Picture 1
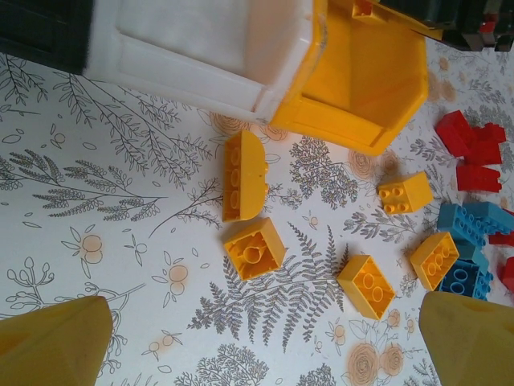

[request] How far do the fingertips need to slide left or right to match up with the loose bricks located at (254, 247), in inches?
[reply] left by 0.2 inches
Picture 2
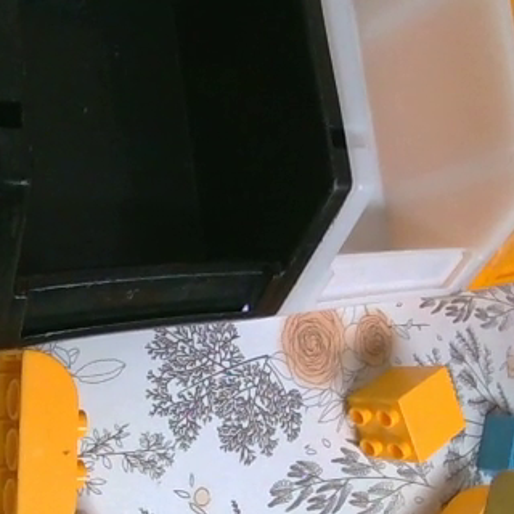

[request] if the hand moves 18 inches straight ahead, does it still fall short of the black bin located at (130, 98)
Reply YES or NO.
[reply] NO
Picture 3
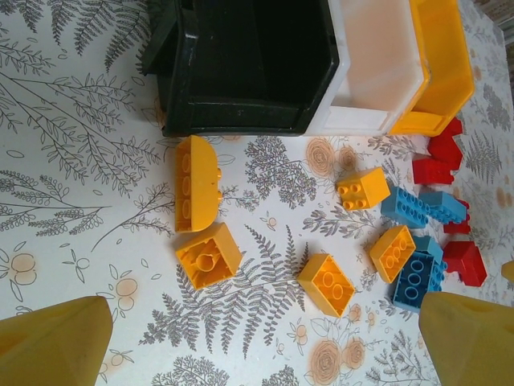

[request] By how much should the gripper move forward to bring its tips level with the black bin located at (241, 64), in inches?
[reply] approx. 8.8 inches
